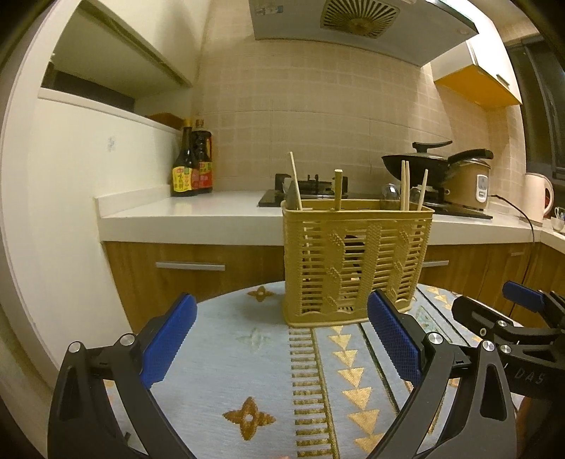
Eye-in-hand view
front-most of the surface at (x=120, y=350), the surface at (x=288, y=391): the surface at (x=120, y=350)
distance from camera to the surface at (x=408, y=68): 73.9 cm
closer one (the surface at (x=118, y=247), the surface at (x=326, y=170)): the surface at (x=118, y=247)
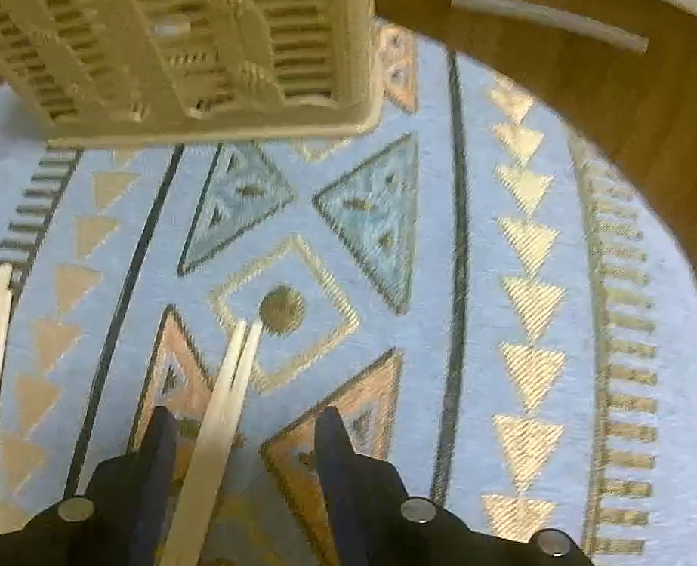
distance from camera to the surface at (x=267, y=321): 16.7 cm
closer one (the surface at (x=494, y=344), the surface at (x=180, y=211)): the surface at (x=494, y=344)
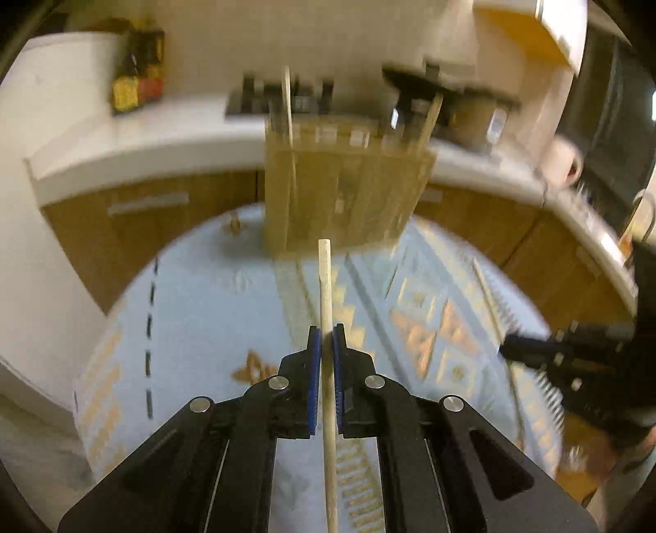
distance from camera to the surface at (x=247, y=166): 32.0 cm
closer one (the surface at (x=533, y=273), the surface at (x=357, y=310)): the surface at (x=357, y=310)
